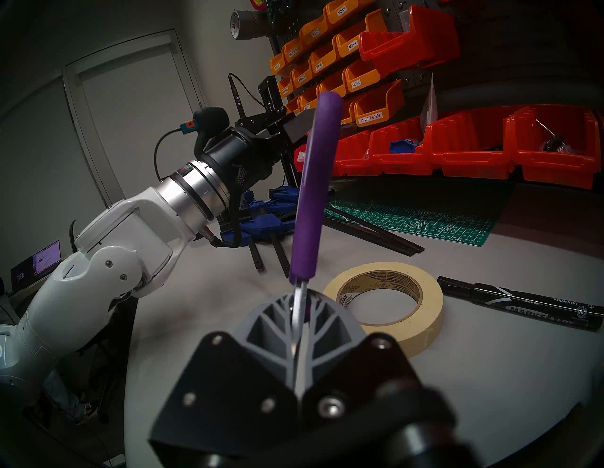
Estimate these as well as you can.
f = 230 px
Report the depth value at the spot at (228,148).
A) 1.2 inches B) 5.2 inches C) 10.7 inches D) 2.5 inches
C)
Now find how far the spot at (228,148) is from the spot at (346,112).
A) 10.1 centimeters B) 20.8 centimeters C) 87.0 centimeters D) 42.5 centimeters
D)
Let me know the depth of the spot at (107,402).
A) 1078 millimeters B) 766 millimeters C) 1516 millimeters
A)
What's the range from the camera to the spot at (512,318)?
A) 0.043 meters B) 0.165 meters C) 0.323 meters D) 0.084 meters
B)
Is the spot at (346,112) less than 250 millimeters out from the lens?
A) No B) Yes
A)
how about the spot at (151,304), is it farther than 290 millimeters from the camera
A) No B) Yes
B)
